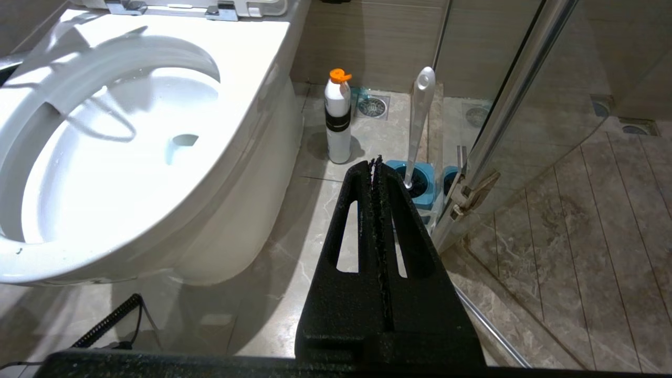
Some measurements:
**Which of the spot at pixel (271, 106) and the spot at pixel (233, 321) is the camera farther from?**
The spot at pixel (233, 321)

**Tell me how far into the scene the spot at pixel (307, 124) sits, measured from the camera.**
~100.3 cm

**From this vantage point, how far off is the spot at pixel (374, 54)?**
~95.7 cm

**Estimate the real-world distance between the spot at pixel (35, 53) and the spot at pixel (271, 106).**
~38.8 cm

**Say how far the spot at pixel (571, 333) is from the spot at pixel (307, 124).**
~80.5 cm

